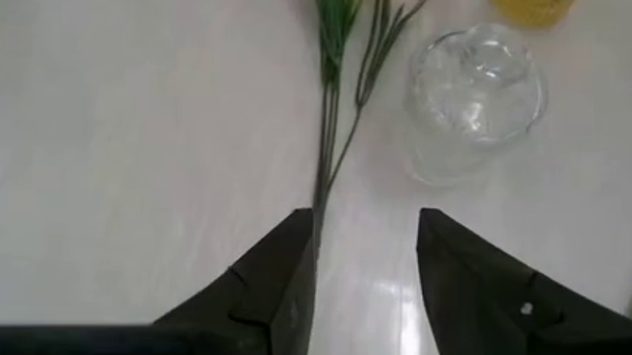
1. Work out how far the point at <167, 150> is from the camera's viewpoint. (Unit: m) Round it.
0.29
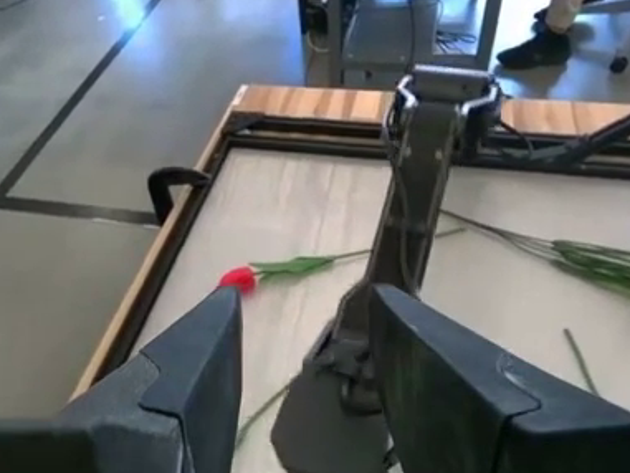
2. Work out how far the point at <207, 202> is from the camera's viewpoint. (Unit: m) Round it.
0.83
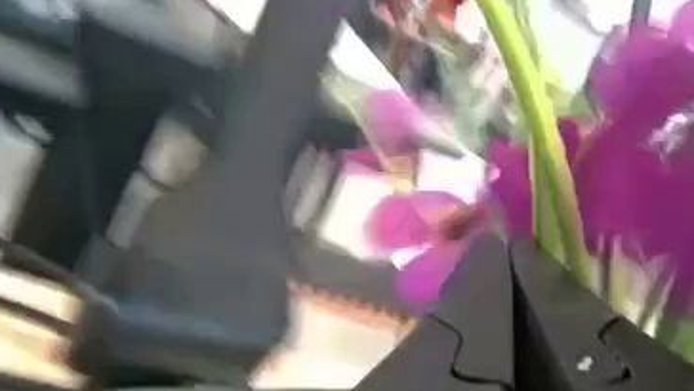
3. Work out how far the point at <88, 212> is from the camera's viewpoint. (Unit: m) Round it.
0.64
